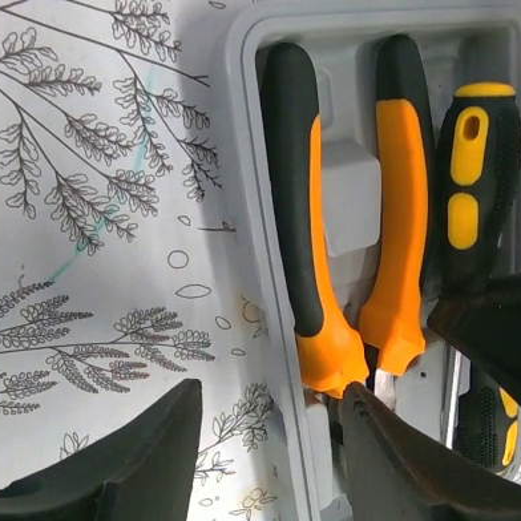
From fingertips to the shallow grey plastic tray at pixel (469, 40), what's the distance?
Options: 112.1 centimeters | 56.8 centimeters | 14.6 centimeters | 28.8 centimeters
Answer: 14.6 centimeters
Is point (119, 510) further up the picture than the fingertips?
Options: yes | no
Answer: no
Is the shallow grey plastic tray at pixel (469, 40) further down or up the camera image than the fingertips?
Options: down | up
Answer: up
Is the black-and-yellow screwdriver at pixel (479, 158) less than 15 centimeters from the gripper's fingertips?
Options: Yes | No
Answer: Yes
